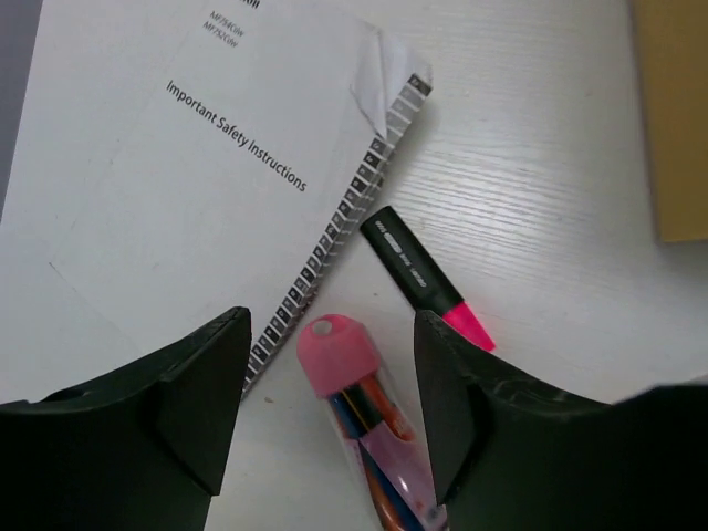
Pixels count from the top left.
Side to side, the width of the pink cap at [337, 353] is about 0.041m.
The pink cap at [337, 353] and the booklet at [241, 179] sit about 0.137m from each other.
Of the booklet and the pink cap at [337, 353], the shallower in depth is the pink cap.
